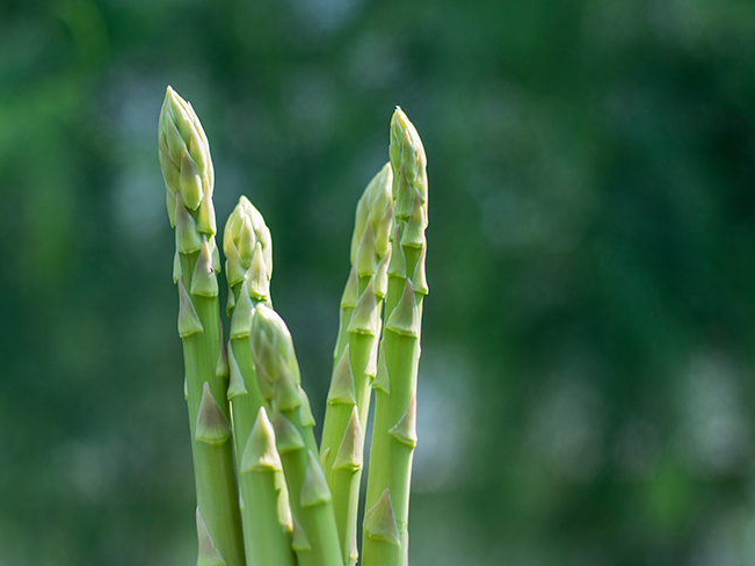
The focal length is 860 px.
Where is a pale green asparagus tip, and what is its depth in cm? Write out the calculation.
Position in the image: (186, 161)
Edges: (169, 87), (202, 233)
Span in pixels = sqrt((202 - 169)**2 + (233 - 87)**2) = 150 px
Actual span ~ 4.1 cm
Depth = focal length * actual span / span in pixels = 860 * 4.1 / 150 = 23.5 cm
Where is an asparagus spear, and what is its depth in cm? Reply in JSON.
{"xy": [356, 361], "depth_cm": 22.1}
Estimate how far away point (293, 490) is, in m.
0.190
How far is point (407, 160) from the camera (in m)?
0.245
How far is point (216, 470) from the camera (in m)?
0.203
